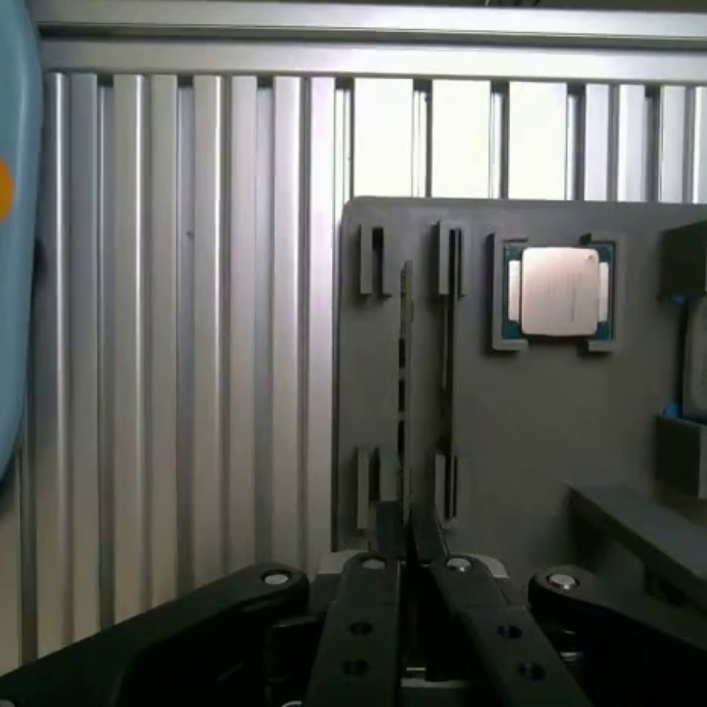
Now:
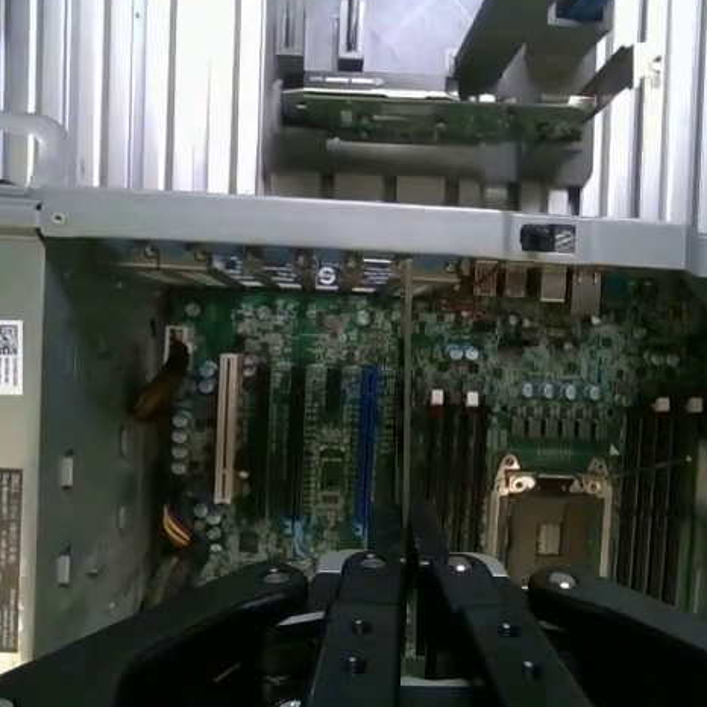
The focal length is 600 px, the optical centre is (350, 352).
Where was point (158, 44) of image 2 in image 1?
[209, 481]
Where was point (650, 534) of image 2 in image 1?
out of view
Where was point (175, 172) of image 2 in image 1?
hidden
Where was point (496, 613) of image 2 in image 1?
on the gripper
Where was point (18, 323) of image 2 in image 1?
out of view
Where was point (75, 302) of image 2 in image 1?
out of view
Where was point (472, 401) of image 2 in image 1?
out of view
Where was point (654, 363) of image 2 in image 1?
out of view
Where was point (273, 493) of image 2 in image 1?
out of view
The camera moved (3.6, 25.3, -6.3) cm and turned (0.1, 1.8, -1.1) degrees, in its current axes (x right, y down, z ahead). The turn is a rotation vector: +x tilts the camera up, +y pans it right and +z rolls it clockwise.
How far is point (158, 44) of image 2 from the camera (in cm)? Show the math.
In image 1: (209, 481)
Lens distortion: small
Corrected for the turn = (209, 481) rotated by (-0.1, -1.8, 1.1) degrees = (186, 480)
Disparity in y = 480 - 44 = 436 px
Pixels from centre = 480 - 352 = 128 px
Depth = (focal length * move down - pixels from centre * move ahead) / disparity = (600 * 25.3 - 128 * (-6.3)) / 436 = (15180 - (-806.4)) / 436 = 15986.4 / 436 = 36.7 cm
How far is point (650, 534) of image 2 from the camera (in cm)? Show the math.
In image 1: out of view, so can't triangulate
Estimated depth ≈ 37.0 cm
